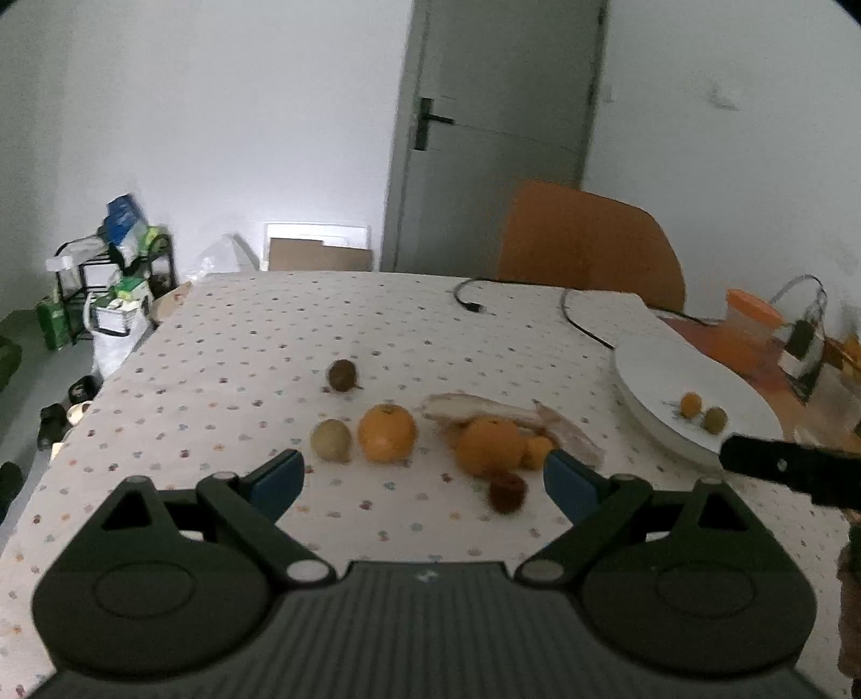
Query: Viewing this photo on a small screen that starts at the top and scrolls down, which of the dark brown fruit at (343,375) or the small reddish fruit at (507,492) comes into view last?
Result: the small reddish fruit
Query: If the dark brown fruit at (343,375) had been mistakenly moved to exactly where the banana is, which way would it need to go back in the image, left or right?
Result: left
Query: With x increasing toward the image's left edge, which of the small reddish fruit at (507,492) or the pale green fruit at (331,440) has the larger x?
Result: the pale green fruit
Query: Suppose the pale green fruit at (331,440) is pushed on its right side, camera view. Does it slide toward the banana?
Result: no
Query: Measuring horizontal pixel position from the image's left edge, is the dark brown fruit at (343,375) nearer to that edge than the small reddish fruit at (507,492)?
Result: yes
